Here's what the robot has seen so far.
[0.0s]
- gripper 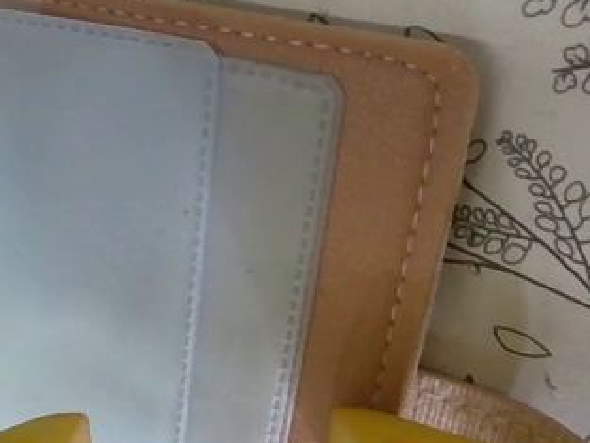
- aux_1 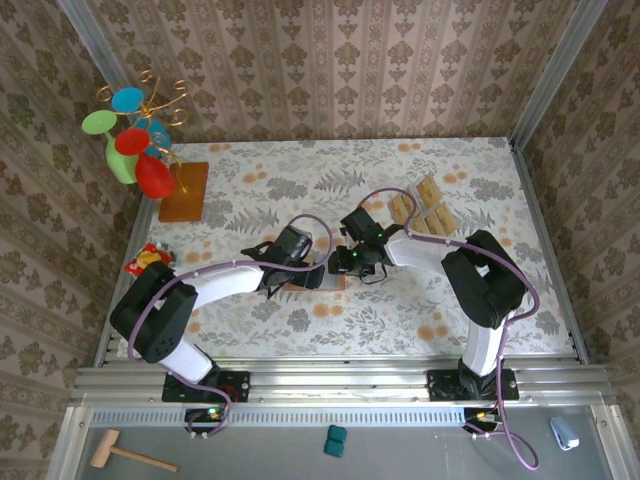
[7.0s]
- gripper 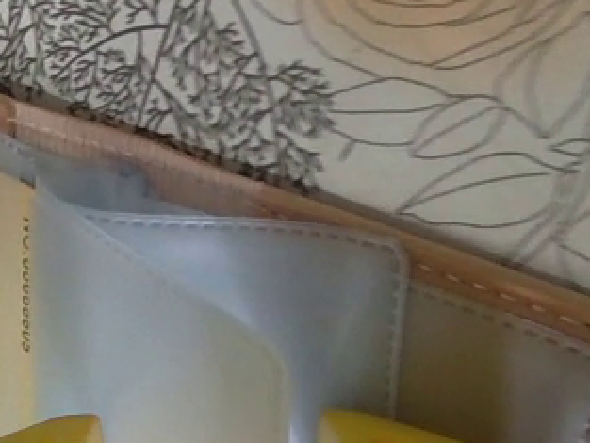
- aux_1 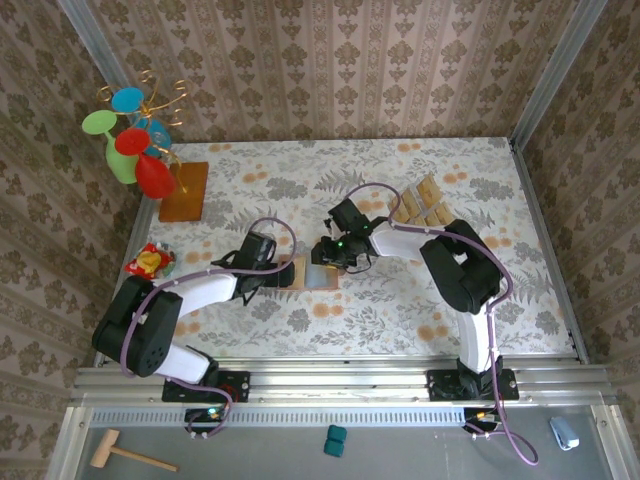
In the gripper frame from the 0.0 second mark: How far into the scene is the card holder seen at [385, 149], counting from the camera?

3.5 in

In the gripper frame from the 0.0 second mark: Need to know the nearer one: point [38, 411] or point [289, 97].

point [289, 97]

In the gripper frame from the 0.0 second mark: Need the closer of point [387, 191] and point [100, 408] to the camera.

point [387, 191]

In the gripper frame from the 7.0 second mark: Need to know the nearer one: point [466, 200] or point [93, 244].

point [466, 200]

